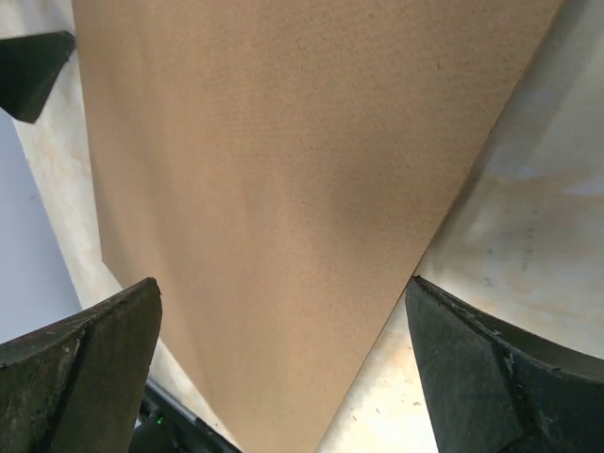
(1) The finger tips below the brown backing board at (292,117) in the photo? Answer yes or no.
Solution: Yes
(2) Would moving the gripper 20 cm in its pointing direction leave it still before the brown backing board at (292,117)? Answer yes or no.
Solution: No
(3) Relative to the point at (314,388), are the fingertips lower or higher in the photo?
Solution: Higher
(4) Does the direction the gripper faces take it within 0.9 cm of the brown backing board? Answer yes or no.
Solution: No
